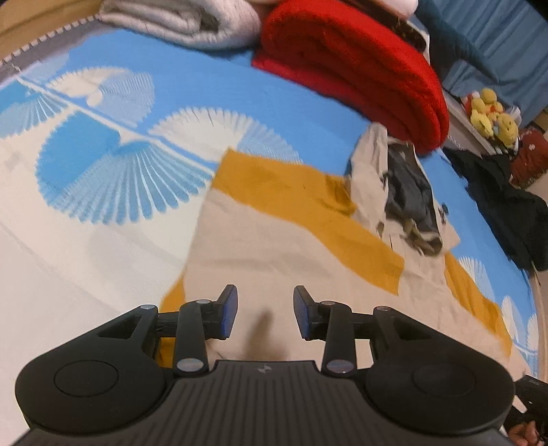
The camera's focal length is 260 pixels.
How far does the camera sit from the beige garment near (274,254)? 27 centimeters
is point (282,84) nearer to camera compared to the mustard yellow cloth near (274,178) no
How far are the folded white blanket near (178,20) and the folded red blanket near (360,69) from each other? 48 centimeters
Is the camera closer to the folded white blanket near (178,20) than to point (207,205)? no
How far into the scene is the folded red blanket near (360,69), counting from the camera? 49 centimeters
Is point (290,112) out past 35 centimeters from the camera? yes
Please report the distance between the lens and point (204,111). 40 centimeters
